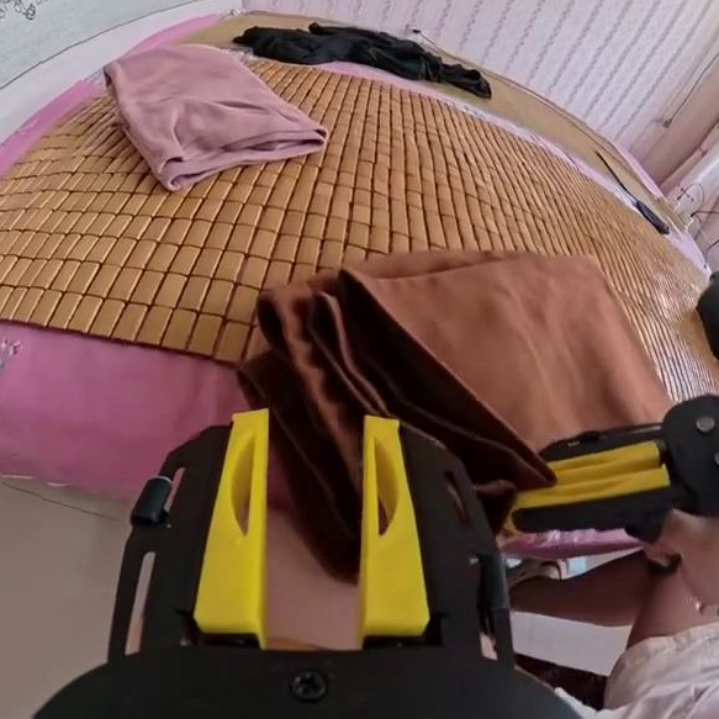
1. Guess how far the point at x=567, y=602 is from the lens. Measure in cm.
52.4 centimeters
2. Tell me the distance between the camera and the point at x=294, y=213. Measure in cm.
35.6 centimeters
3. Please tell me whether the point at x=26, y=508 or the point at x=176, y=202 is farther from the camera.
the point at x=26, y=508
4. Which one is closer to the lens, the point at x=79, y=316 or the point at x=202, y=172, in this image?
the point at x=79, y=316
5. What's the camera depth reading for the point at x=365, y=260 in cm?
34.8 centimeters
